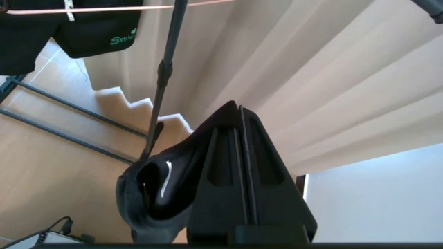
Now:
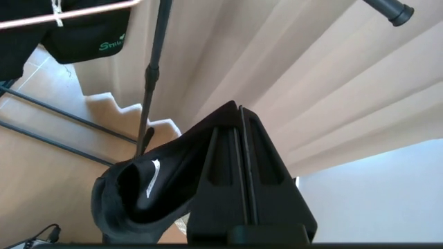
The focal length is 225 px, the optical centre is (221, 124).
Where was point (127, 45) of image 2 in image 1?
[138, 40]
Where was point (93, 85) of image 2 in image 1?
[102, 79]
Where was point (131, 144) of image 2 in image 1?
[141, 139]
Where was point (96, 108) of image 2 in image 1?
[106, 102]
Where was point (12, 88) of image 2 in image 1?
[23, 81]
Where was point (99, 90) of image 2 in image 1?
[108, 84]
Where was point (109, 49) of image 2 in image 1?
[120, 43]
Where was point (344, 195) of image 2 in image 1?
[355, 194]
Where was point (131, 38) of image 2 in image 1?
[142, 32]
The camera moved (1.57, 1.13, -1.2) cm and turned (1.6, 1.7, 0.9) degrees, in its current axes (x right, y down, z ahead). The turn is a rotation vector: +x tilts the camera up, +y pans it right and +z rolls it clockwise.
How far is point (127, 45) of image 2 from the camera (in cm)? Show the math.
Same point in image 1: (138, 40)
Lens distortion: small
With the camera's turn undone = (138, 40) rotated by (-1.6, -1.7, -0.9) degrees = (130, 48)
Shift in x = 130 − 127 = 3 px, too small to triangulate
Depth ≈ 89.1 cm
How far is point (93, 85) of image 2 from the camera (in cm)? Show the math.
Same point in image 1: (102, 79)
Lens distortion: small
With the camera's turn undone = (102, 79) rotated by (-1.6, -1.7, -0.9) degrees = (93, 87)
Shift in y = 87 − 85 = 2 px, too small to triangulate
Depth ≈ 124.4 cm
